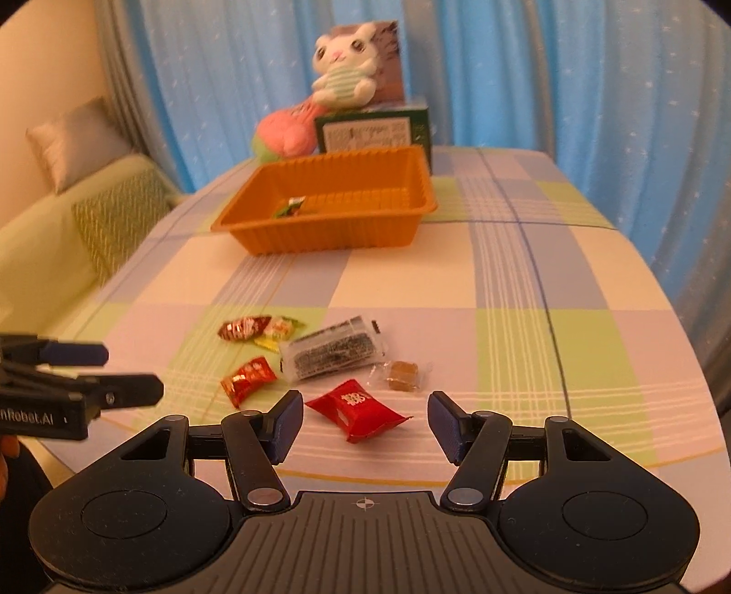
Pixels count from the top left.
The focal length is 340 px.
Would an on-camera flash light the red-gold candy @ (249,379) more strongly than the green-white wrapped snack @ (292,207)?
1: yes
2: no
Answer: 1
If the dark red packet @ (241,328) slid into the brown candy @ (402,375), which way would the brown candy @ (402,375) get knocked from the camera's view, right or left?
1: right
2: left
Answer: 1
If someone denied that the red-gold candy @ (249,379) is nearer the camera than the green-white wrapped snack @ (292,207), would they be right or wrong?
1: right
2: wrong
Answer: 2
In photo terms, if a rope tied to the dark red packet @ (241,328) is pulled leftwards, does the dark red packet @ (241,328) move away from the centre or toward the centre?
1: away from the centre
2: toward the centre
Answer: 1
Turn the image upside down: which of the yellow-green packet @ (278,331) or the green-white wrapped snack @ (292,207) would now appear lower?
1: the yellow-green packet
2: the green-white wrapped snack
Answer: 2
